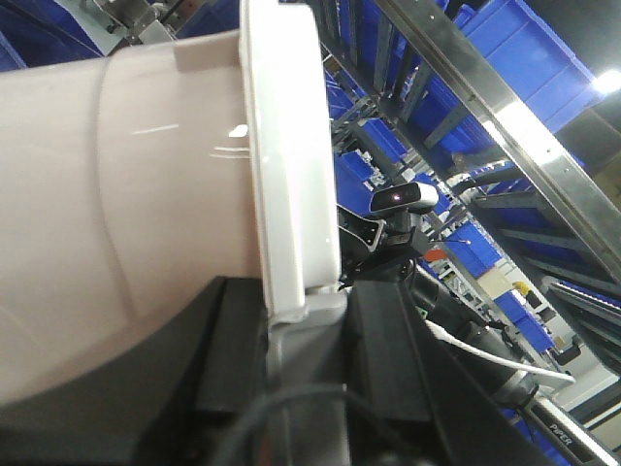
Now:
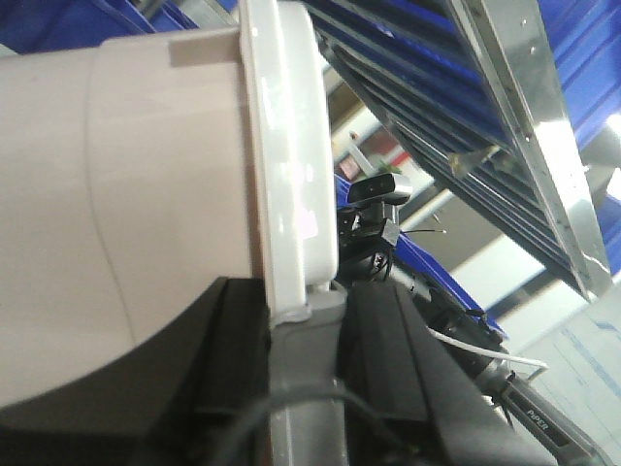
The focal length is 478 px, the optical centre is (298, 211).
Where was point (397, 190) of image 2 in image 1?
[422, 199]
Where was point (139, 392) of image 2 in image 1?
on the gripper
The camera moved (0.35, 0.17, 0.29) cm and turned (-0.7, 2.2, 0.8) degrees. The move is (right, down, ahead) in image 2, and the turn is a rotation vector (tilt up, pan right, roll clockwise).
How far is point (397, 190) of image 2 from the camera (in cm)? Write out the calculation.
In image 1: (422, 199)
Lens distortion: small
Without the rotation = (422, 199) rotated by (0.7, -2.2, -0.8) degrees = (402, 192)
Shift in x = 402 - 397 = 5 px, too small to triangulate
Depth by eye ≈ 58.5 cm
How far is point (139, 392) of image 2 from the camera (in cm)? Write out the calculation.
In image 1: it moves with the camera, so can't triangulate
Depth by eye ≈ 6.7 cm
